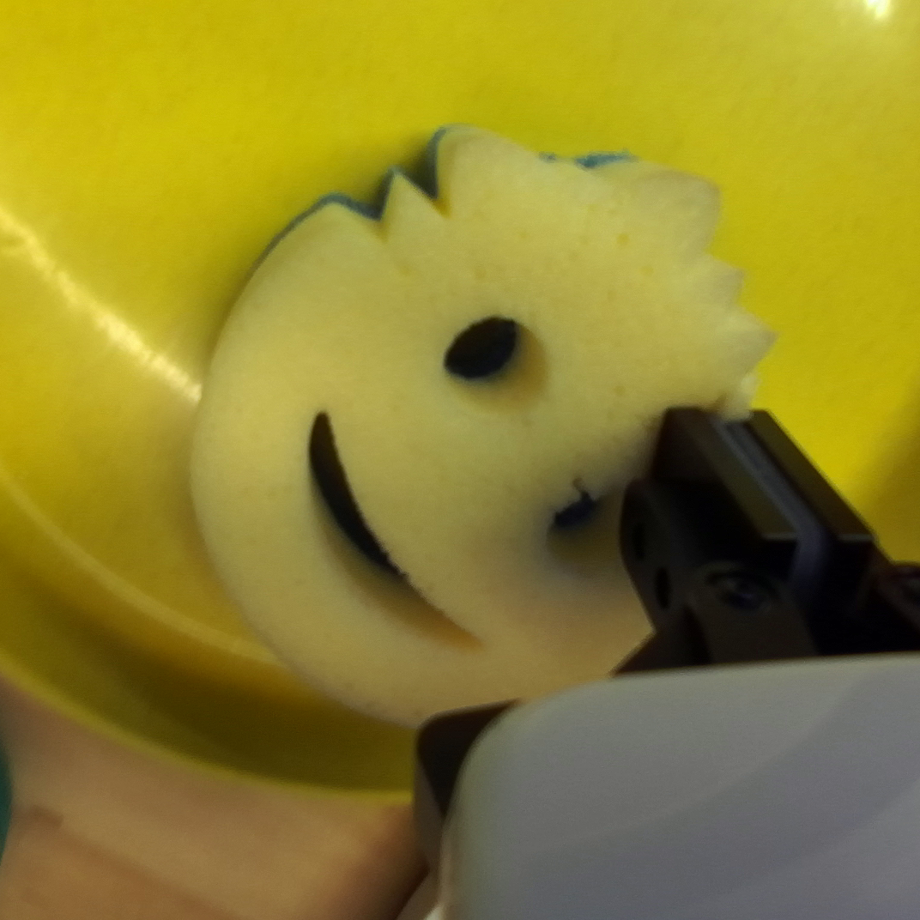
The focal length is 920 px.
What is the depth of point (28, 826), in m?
0.225
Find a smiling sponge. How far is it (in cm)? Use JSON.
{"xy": [476, 323], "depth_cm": 16.3}
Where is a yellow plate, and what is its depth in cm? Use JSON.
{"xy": [13, 172], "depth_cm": 16.5}
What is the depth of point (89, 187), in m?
0.168
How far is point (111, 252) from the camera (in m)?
0.173
